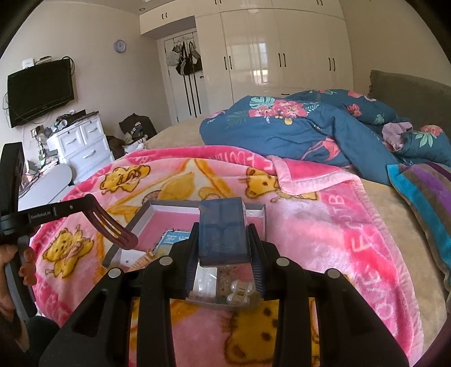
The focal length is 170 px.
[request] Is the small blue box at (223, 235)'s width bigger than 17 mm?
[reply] Yes
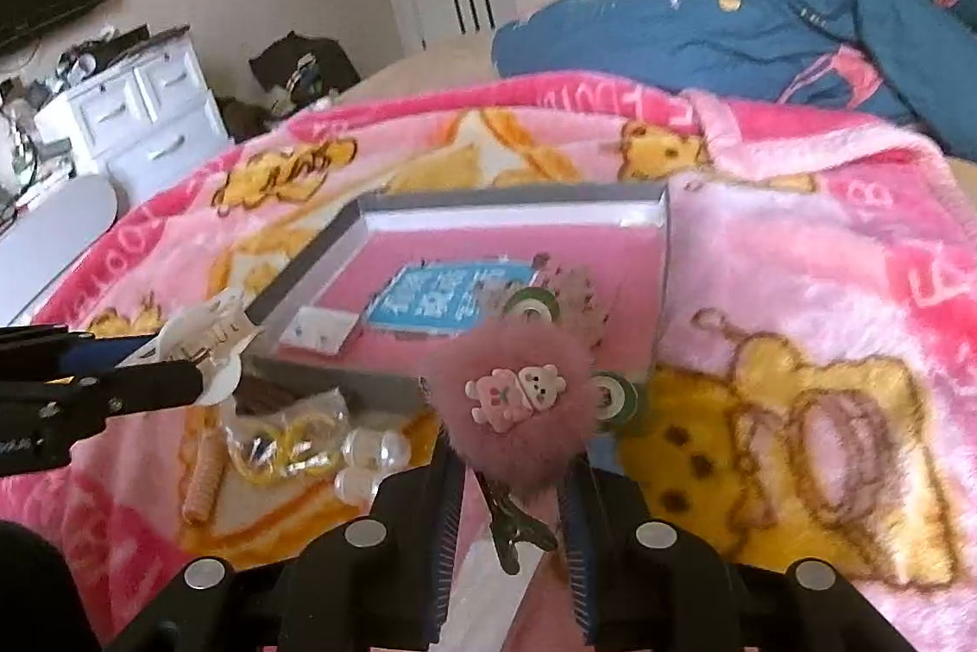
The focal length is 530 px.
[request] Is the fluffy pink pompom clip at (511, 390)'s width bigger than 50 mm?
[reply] No
